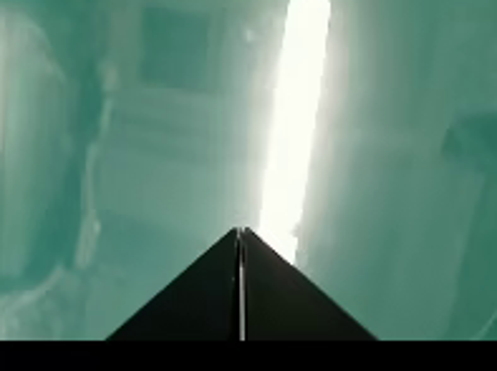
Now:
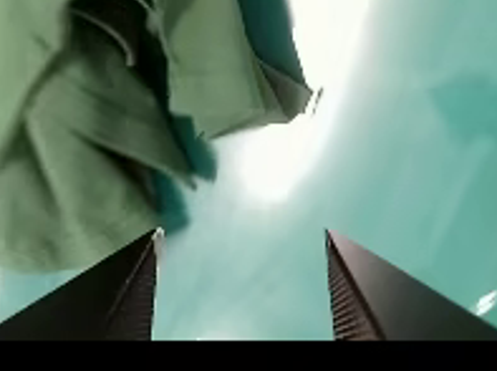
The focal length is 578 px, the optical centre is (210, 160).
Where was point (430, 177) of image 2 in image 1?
[354, 74]
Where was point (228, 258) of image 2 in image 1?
[215, 192]
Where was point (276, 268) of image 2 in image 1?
[254, 188]
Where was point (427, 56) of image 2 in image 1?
out of view
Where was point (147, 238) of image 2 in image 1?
on the gripper
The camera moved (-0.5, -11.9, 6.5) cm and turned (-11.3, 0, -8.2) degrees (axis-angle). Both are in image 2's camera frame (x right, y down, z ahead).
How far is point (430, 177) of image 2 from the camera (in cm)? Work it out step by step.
In image 1: (354, 74)
Lens distortion: small
Without the rotation = (354, 74) rotated by (11.3, 0, 8.2) degrees = (380, -24)
Disparity in y = -24 - 177 = -201 px
Pixels from centre = -24 - 160 = -184 px
Depth = (focal length * move down - pixels from centre * move ahead) / disparity = (578 * (-11.9) - (-184) * 6.5) / (-201) = (-6878.2 - (-1196)) / (-201) = -5682.2 / (-201) = 28.3 cm
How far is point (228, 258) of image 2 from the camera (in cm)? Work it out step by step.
In image 1: (215, 192)
Lens distortion: small
Without the rotation = (215, 192) rotated by (11.3, 0, 8.2) degrees = (219, 78)
Disparity in y = 78 - 258 = -180 px
Pixels from centre = 78 - 160 = -82 px
Depth = (focal length * move down - pixels from centre * move ahead) / disparity = (578 * (-11.9) - (-82) * 6.5) / (-180) = (-6878.2 - (-533)) / (-180) = -6345.2 / (-180) = 35.3 cm
